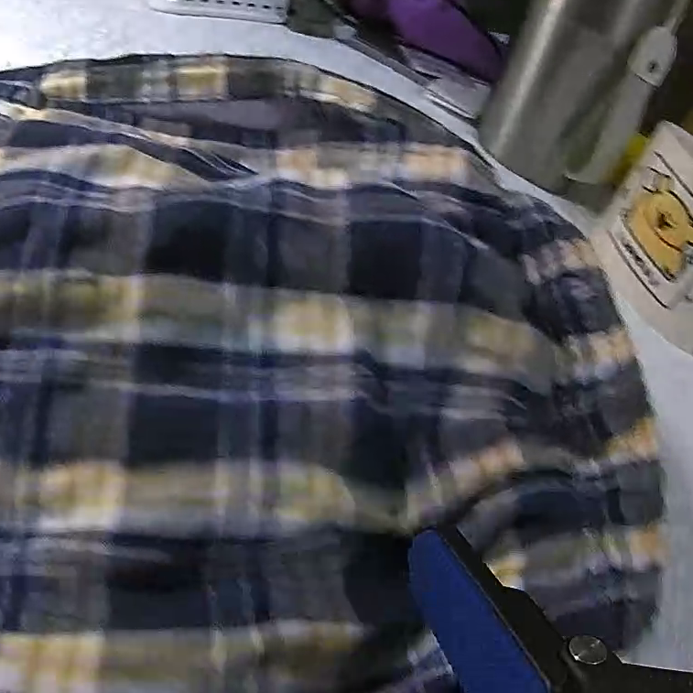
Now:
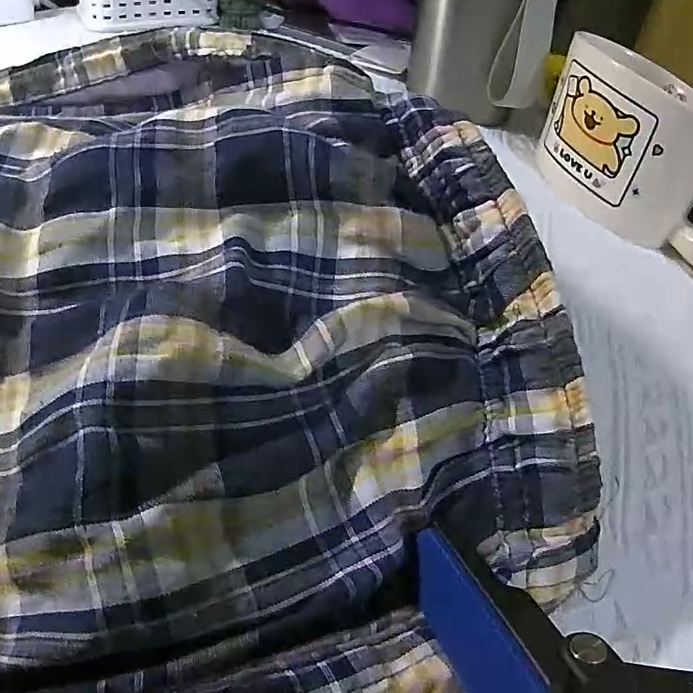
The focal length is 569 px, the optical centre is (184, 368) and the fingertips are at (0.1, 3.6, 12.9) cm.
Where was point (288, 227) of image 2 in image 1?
[415, 332]
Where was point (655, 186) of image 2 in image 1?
out of view
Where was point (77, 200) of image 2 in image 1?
[187, 261]
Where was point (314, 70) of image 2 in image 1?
[443, 149]
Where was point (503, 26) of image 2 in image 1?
[592, 99]
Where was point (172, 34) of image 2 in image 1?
[286, 63]
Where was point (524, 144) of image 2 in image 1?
[582, 217]
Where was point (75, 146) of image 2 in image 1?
[179, 187]
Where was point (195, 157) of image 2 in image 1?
[324, 233]
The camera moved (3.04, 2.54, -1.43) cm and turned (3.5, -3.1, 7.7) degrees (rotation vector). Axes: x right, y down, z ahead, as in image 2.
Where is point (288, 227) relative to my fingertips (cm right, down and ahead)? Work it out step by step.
Same point in image 1: (415, 332)
Lens distortion: large, but it mostly cancels out here
With the camera's turn undone = (415, 332) rotated by (-3.5, 3.1, -7.7) degrees = (446, 333)
Shift in x = 446 - 288 = 158 px
Pixels from centre = 446 - 184 = 262 px
Depth = (focal length * move right - pixels from centre * move ahead) / shift = (569 * 3.04 - 262 * (-1.43)) / 158 = (1729.76 - (-374.66)) / 158 = 2104.42 / 158 = 13.3 cm
Right of the camera = (x - centre x) * depth / focal length = (288 - 184) * 13.3 / 569 = 2.4 cm
Down from the camera = (y - centre y) * depth / focal length = (227 - 368) * 13.3 / 569 = -3.3 cm
From the fingertips = (right, down, depth) - fingertips = (2.4, -3.3, 13.3) - (0.1, 3.6, 12.9) = (2.3, -6.9, 0.4) cm
Between the fingers? no
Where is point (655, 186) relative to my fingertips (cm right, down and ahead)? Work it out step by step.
Same point in image 1: out of view, so can't triangulate
Depth: about 17.4 cm
Right of the camera: about 20.6 cm
Down from the camera: about -8.0 cm
From the fingertips = (right, down, depth) - fingertips = (20.6, -8.0, 17.4) - (0.1, 3.6, 12.9) = (20.5, -11.6, 4.5) cm
Between the fingers? no
